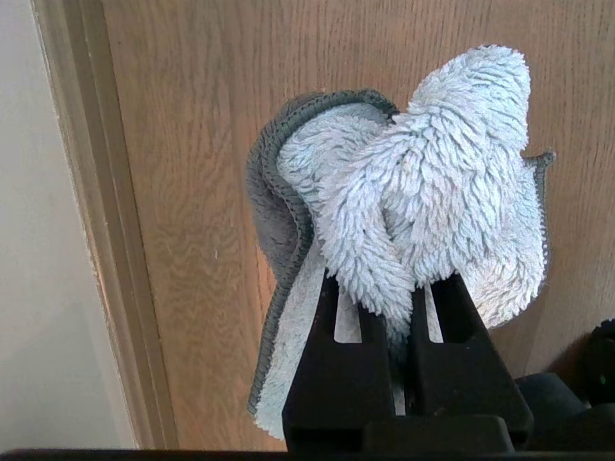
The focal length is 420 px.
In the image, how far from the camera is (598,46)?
37.5 centimetres

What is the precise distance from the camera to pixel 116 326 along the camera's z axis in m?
0.477

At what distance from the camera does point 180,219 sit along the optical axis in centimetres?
48.9

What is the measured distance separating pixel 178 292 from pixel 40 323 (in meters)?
0.163

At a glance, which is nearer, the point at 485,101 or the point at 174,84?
the point at 485,101

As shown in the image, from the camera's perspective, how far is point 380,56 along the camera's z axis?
40.0 cm

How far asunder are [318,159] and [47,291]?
1.172ft

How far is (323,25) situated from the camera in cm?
39.5

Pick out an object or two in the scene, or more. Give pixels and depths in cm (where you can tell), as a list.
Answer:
- cloth (412, 193)
- skirting board (107, 225): 43.3 cm

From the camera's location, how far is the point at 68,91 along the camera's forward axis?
1.241 feet

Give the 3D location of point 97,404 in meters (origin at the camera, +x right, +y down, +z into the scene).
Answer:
(-0.231, 0.193, 0.483)

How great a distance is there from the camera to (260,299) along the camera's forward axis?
1.725 ft

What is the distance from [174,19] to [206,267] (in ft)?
0.864

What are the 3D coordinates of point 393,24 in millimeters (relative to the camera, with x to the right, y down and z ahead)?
(81, -194, 388)

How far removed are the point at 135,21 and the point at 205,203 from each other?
0.607 ft

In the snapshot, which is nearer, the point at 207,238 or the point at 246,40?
the point at 246,40

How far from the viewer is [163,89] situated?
1.416 ft

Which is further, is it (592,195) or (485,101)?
(592,195)
